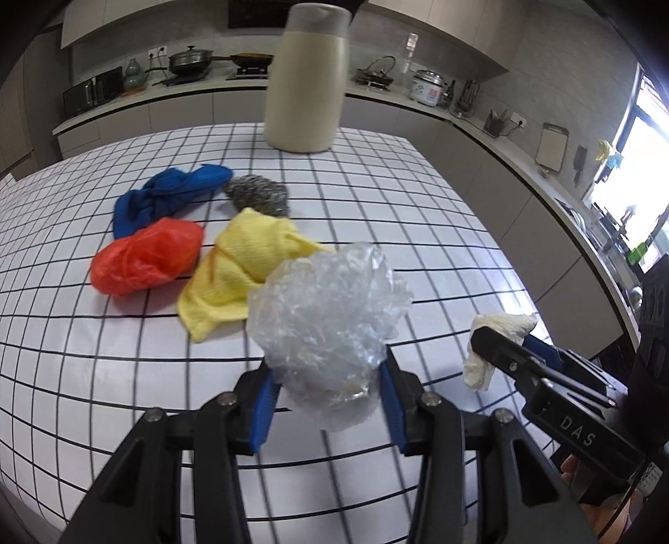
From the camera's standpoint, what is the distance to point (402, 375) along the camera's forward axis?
0.279 ft

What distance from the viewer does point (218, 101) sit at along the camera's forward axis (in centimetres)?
113.1

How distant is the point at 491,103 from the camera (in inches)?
57.57

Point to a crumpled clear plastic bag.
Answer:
(326, 310)

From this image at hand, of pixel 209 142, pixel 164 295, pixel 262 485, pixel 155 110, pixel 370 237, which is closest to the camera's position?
pixel 262 485

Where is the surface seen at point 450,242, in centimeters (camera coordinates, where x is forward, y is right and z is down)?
(30.0, 16.1, -5.5)

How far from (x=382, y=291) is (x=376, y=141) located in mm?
494

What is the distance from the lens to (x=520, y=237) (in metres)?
1.106

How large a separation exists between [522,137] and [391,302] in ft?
7.500

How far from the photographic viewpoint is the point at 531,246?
103.6cm

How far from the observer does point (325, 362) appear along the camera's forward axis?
8.7 cm

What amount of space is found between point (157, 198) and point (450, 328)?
1.072ft

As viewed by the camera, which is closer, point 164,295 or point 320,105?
point 164,295

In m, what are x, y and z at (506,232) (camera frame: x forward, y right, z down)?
(1.200, 1.065, -0.305)

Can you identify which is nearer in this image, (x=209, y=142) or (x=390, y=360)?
(x=390, y=360)

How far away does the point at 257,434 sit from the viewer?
6.5 cm

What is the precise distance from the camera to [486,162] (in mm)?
1238

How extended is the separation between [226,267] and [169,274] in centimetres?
4.7
